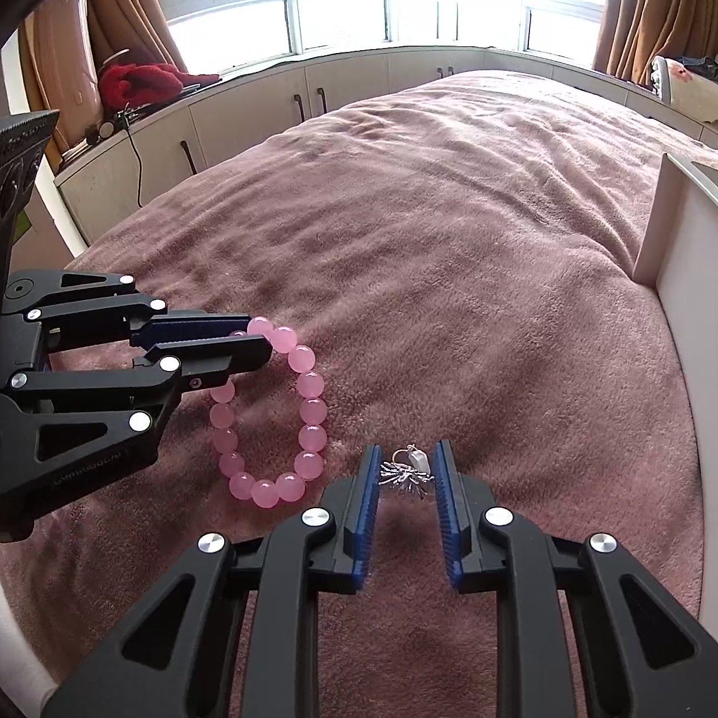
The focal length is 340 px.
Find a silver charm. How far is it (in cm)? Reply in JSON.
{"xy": [404, 477], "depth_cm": 12.4}
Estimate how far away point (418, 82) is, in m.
0.998
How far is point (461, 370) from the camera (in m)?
0.153
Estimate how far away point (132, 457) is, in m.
0.075
